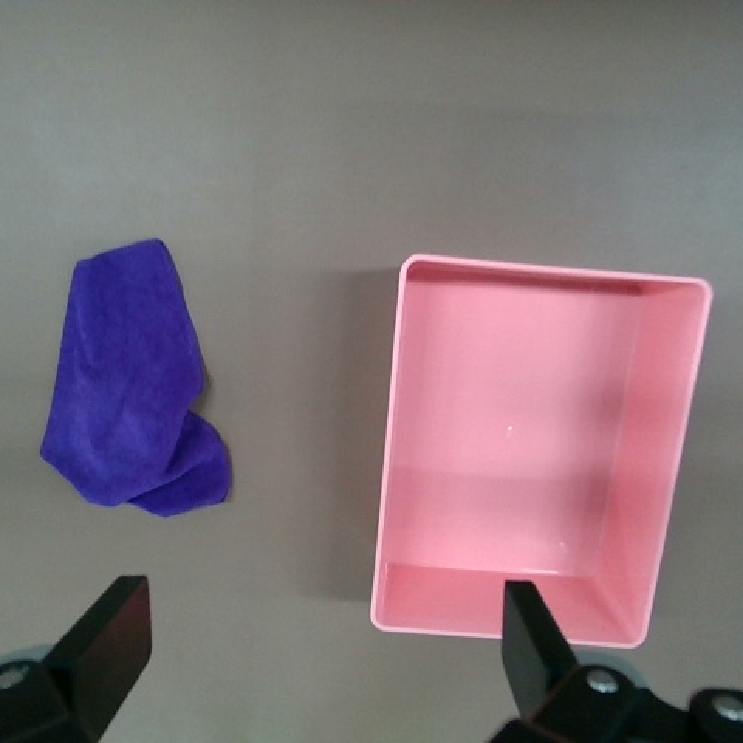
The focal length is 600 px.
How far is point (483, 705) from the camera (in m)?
0.638
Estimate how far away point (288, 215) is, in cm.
54.5
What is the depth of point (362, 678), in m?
0.635
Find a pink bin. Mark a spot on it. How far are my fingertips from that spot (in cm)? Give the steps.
Where the fingertips would meet: at (332, 592), depth ≈ 16.4 cm
Pink bin: at (545, 380), depth ≈ 56.6 cm
Ahead = object depth − fingertip depth = 56.6 − 16.4 = 40.2 cm
Right of the fingertips ≈ 17.5 cm
Down from the fingertips ≈ -5.4 cm
Straight-line distance = √(ahead² + right² + down²) = √(40.2² + 17.5² + (-5.4)²) = 44.2 cm
